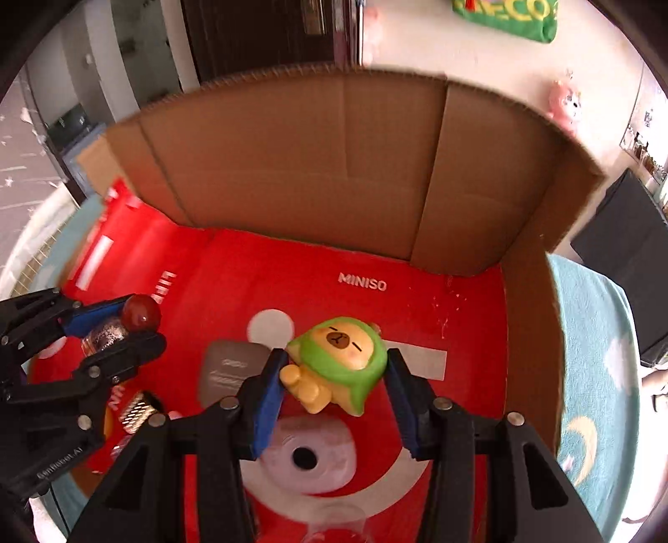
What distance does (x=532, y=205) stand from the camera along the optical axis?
4.25 inches

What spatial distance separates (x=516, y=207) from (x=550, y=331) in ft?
0.24

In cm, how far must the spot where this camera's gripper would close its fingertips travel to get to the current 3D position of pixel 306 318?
5.3

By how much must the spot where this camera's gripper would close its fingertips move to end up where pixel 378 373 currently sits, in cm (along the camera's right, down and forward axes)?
(1.7, -0.1, -2.7)

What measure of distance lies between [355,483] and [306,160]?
19.3 centimetres

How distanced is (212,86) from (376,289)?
174 mm

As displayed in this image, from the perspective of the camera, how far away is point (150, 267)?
202 mm

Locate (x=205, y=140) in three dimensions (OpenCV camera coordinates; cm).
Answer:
(-8.7, -10.1, 13.5)

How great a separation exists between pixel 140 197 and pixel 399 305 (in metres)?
0.28

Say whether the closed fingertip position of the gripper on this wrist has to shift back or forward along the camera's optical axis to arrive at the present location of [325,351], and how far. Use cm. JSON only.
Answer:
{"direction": "back", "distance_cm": 2.8}

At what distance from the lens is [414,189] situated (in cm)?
13.4

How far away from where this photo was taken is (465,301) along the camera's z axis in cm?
17.1

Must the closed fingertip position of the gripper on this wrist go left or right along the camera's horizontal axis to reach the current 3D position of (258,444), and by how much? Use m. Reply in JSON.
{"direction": "left", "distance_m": 0.025}

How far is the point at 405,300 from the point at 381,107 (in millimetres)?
126

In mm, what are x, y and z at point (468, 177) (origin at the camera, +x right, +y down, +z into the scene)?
(71, -59, 112)

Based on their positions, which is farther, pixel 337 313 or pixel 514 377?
pixel 337 313

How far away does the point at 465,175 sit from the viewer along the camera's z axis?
0.368ft

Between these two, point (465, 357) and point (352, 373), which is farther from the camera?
point (465, 357)

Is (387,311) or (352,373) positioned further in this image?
(387,311)

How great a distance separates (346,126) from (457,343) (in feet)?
0.49

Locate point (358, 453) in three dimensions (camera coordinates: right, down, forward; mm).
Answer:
(14, 97, 129)

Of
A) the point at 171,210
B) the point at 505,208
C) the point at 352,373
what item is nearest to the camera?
the point at 352,373

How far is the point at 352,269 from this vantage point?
0.19 m

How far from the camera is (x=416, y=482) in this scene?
11.5cm

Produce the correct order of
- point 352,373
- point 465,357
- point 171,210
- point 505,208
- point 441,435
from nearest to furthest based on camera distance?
point 441,435
point 352,373
point 505,208
point 465,357
point 171,210

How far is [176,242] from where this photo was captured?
21.9 cm

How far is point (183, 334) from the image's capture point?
16.8 centimetres
